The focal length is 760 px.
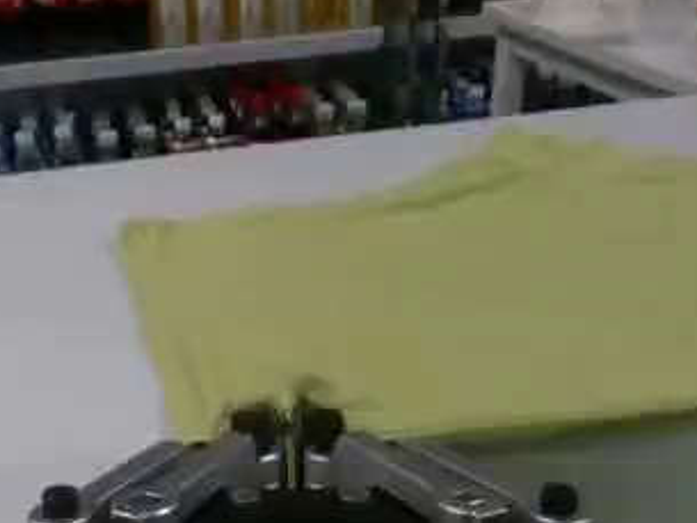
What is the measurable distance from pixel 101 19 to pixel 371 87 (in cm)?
57.1

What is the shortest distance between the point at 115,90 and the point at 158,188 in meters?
1.00

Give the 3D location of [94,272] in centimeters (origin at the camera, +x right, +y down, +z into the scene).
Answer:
(-18.1, 0.8, 51.8)

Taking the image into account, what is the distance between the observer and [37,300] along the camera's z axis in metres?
0.48

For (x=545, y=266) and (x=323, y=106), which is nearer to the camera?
(x=545, y=266)

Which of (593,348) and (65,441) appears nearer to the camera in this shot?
(65,441)

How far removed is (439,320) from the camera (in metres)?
0.47

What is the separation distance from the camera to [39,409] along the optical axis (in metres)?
0.39

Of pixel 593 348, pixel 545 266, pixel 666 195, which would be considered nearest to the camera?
pixel 593 348

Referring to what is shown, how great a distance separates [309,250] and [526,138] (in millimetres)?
300

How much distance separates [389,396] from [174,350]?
0.13 m

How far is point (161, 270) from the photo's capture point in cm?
51.5

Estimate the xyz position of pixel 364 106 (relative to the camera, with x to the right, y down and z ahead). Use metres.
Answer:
(0.028, -0.317, 1.552)

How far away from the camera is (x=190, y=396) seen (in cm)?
40.2

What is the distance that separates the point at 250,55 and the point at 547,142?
804 millimetres

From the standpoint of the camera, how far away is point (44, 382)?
1.343 ft

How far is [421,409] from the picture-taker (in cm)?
39.9

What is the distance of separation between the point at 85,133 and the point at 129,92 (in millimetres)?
153

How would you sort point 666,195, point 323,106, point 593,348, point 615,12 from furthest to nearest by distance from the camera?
point 323,106
point 615,12
point 666,195
point 593,348

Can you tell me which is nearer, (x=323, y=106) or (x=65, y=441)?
(x=65, y=441)

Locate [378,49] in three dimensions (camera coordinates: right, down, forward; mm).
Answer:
(54, -422, 1506)

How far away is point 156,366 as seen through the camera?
42.3 centimetres

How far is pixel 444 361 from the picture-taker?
43.7 cm
